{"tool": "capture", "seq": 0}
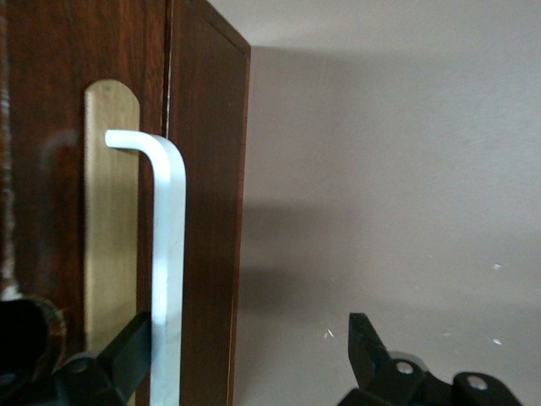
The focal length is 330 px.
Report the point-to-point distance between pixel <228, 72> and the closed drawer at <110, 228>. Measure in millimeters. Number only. 152
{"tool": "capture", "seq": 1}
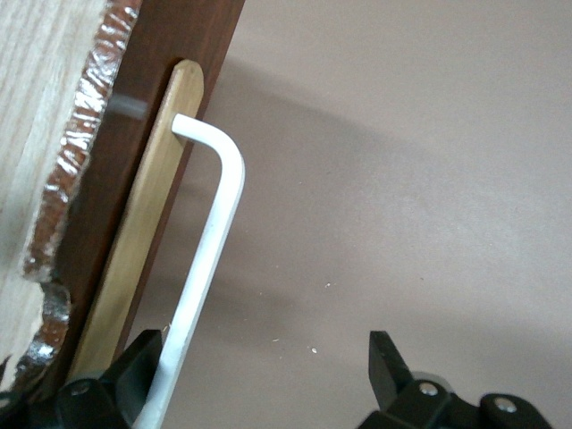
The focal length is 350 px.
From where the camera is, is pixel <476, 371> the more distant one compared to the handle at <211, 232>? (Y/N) Y
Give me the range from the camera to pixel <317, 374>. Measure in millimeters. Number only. 277
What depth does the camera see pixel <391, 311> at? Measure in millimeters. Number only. 277
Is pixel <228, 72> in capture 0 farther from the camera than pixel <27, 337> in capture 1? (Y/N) Y
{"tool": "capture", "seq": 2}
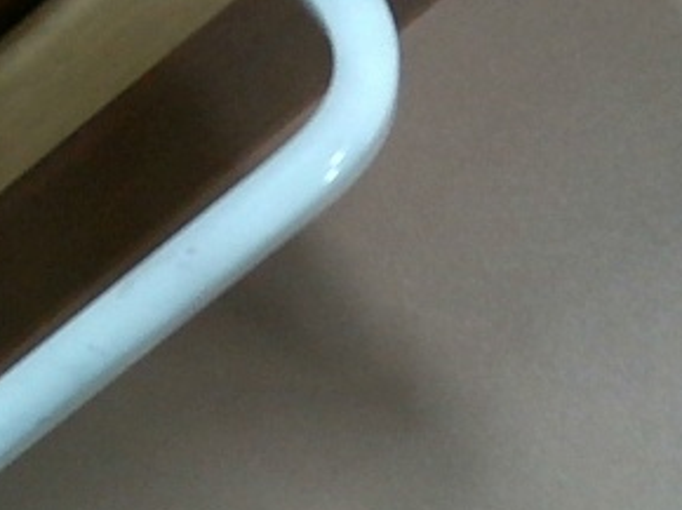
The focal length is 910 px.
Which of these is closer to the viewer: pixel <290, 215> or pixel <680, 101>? pixel <290, 215>
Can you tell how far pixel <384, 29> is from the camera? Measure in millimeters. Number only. 105
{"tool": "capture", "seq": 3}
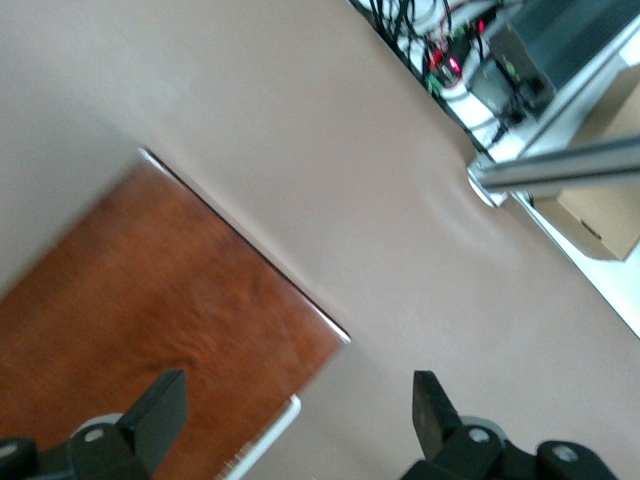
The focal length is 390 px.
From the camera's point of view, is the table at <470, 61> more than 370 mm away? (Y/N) Y
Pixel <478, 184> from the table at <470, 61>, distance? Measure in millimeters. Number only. 183
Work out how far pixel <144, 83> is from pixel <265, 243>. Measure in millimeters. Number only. 274
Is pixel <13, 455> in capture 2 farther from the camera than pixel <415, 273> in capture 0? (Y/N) N
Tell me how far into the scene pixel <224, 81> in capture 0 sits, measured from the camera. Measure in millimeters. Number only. 234
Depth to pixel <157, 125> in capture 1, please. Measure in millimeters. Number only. 127
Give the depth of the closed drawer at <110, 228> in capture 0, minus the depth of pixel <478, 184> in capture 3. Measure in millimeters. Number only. -466
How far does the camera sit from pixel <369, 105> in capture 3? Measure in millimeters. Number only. 588
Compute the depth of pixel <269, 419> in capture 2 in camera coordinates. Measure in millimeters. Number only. 254
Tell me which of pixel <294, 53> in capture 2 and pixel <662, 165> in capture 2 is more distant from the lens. pixel <662, 165> in capture 2
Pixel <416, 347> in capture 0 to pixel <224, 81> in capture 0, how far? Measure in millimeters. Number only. 245
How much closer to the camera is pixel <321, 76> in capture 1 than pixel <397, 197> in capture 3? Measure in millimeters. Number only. 324
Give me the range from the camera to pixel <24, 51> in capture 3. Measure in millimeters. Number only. 496
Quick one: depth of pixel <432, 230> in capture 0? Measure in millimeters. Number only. 240
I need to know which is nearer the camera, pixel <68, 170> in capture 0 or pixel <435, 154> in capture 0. pixel <68, 170> in capture 0
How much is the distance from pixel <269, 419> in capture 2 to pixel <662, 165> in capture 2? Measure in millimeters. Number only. 128
